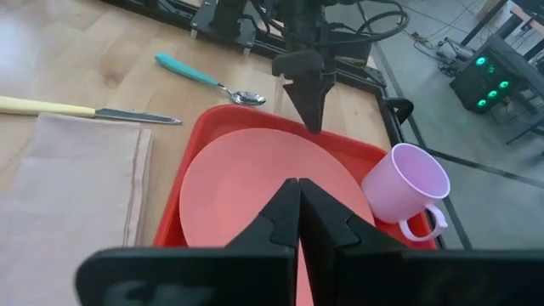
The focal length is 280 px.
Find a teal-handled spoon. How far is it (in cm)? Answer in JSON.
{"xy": [244, 98], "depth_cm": 45.6}
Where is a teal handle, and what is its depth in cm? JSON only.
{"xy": [167, 60], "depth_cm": 45.0}
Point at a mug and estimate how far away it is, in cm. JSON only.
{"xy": [405, 184], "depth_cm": 33.6}
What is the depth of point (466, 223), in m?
1.831
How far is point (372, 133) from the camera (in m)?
0.538
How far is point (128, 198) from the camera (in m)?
0.292
